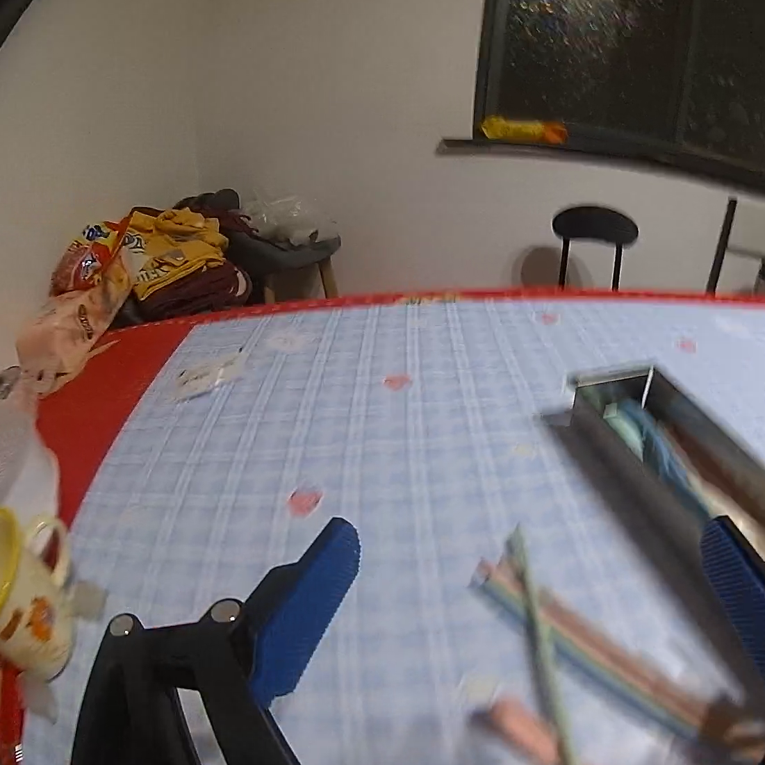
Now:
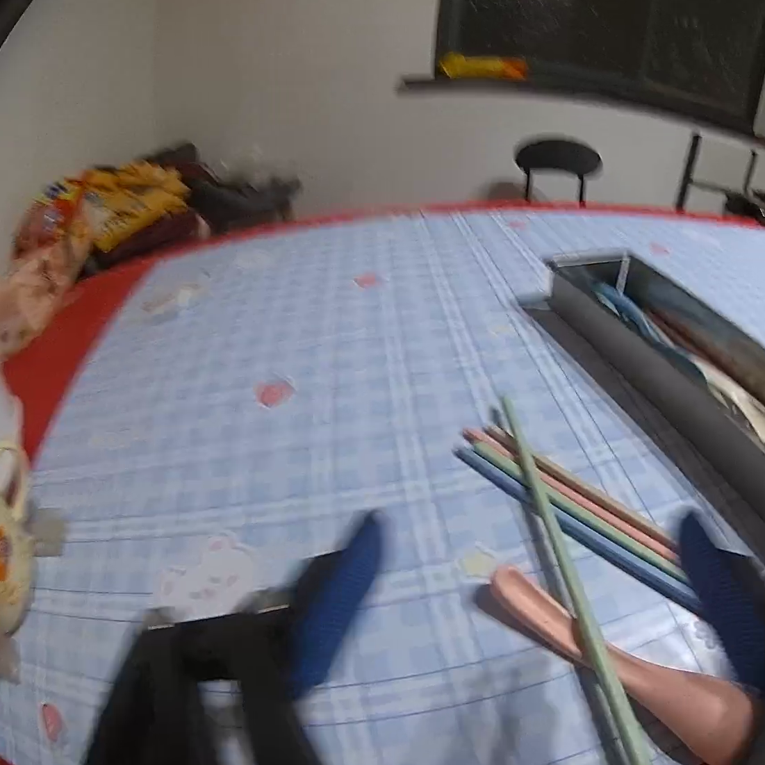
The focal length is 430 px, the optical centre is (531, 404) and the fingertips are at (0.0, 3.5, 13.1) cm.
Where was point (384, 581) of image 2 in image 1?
[400, 699]
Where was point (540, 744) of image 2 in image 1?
out of view
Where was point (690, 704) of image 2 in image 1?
out of view
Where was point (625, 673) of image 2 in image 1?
out of view
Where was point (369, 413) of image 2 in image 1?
[392, 536]
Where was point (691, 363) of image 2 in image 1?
[698, 500]
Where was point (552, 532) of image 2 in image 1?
[548, 666]
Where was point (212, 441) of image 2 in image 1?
[243, 545]
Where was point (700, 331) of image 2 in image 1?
[716, 450]
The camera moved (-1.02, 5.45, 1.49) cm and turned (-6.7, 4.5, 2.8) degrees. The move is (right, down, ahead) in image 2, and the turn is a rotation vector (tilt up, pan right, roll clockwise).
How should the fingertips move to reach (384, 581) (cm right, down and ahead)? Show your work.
Match in image 1: (400, 699)
Lens distortion: too large to triangulate
Depth ≈ 17.3 cm
Right of the camera ≈ -6.6 cm
Down from the camera ≈ 7.9 cm
From the fingertips = (right, down, depth) − fingertips = (-6.6, 7.9, 17.3) − (0.0, 3.5, 13.1) = (-6.6, 4.4, 4.2) cm
Between the fingers? no
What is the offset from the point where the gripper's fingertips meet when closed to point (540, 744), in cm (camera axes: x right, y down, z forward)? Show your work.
Match in image 1: out of view, so can't triangulate
Depth ≈ 12.7 cm
Right of the camera ≈ 0.4 cm
Down from the camera ≈ 13.1 cm
From the fingertips = (right, down, depth) − fingertips = (0.4, 13.1, 12.7) − (0.0, 3.5, 13.1) = (0.4, 9.6, -0.4) cm
Between the fingers? no
